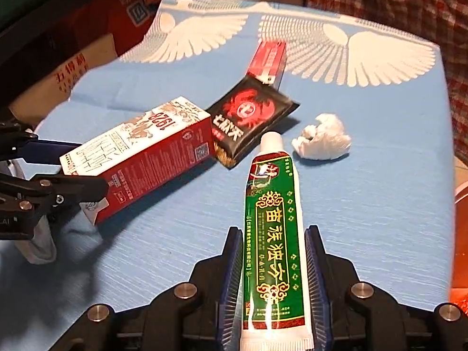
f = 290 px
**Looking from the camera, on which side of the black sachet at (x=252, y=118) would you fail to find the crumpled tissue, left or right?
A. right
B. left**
B. left

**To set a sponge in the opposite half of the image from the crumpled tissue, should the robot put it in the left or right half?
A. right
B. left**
B. left

